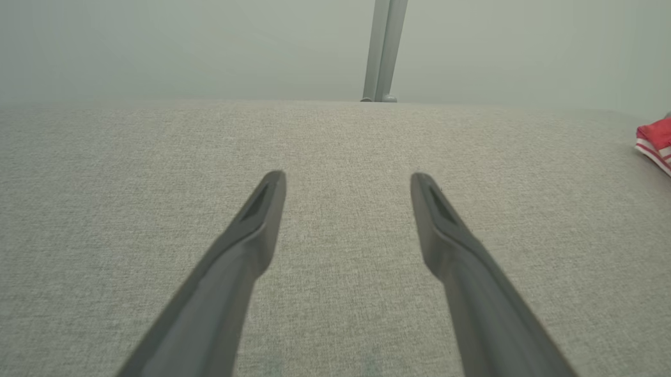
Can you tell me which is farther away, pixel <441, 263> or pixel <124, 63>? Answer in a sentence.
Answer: I think pixel <124, 63>.
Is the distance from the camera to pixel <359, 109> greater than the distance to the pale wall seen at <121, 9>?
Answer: No.
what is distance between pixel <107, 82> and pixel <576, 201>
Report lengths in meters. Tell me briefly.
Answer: roughly 0.81 m
